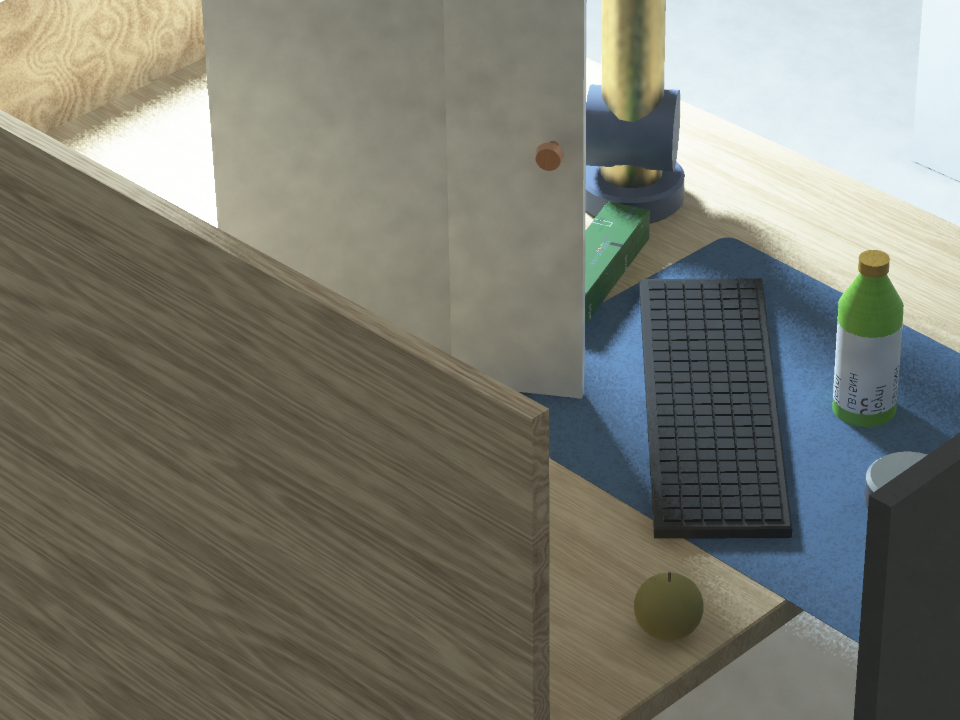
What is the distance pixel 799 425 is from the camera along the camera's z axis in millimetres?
3126

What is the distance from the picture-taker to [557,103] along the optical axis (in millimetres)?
2979

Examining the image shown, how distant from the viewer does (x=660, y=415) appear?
10.223 feet

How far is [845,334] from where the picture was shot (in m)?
3.08

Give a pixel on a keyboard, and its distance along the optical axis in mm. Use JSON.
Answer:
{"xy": [712, 410], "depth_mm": 3125}

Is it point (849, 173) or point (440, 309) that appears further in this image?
point (849, 173)

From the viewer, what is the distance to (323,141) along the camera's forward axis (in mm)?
3038

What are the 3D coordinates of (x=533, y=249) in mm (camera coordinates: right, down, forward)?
(52, -108, 3077)

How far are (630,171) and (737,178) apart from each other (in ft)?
0.51

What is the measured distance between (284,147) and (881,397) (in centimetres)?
63.5

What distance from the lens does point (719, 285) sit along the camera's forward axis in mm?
3313

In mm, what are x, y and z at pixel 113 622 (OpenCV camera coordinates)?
(-361, 258, 3103)

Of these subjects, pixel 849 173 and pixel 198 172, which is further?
pixel 849 173

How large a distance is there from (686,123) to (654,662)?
96.5cm

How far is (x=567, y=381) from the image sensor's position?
10.356ft

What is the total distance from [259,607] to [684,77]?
2336 millimetres

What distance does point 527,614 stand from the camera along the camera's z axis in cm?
258.8

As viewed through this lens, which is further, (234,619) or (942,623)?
(234,619)
